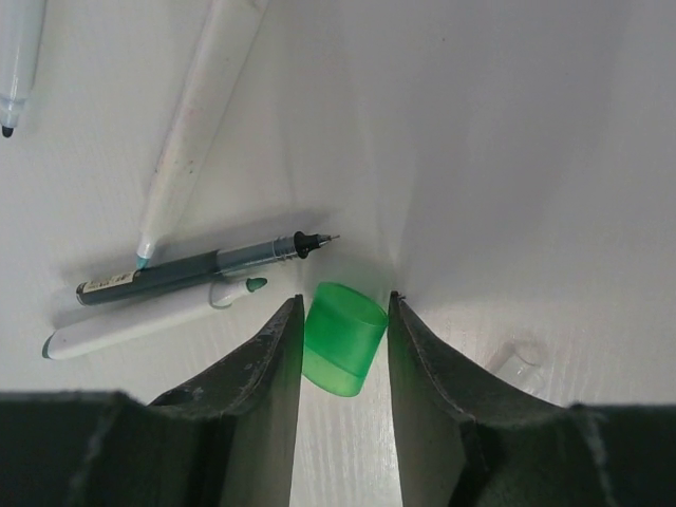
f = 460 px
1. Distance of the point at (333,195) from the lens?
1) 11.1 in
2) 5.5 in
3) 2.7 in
2
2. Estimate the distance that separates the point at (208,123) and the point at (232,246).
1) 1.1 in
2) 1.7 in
2
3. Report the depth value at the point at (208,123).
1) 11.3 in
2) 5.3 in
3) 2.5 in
2
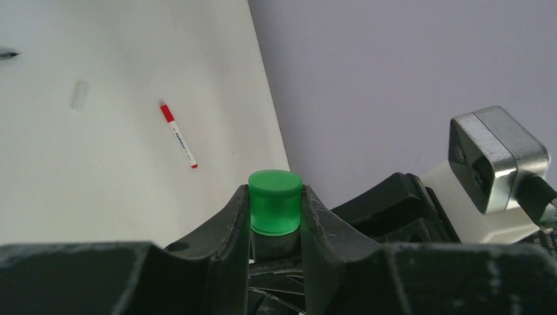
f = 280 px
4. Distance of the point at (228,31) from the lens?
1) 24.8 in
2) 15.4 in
1
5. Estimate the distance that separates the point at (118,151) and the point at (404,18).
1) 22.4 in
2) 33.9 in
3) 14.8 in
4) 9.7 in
1
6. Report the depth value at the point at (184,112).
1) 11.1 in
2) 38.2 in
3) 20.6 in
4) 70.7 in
3
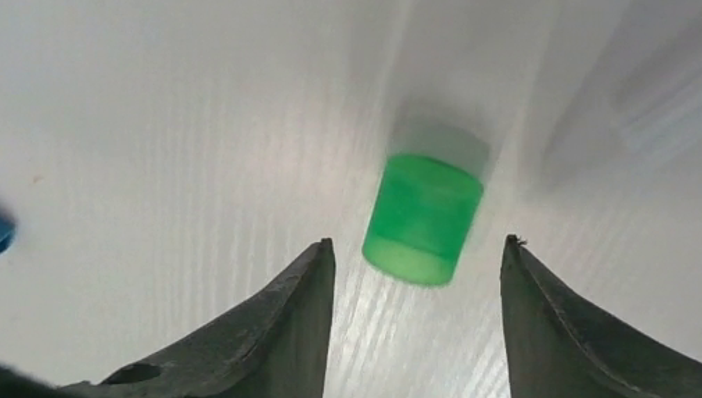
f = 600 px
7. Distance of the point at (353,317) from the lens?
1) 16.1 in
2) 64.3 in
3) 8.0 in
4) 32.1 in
3
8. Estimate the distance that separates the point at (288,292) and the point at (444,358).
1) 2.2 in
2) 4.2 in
2
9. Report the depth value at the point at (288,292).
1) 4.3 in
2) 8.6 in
1
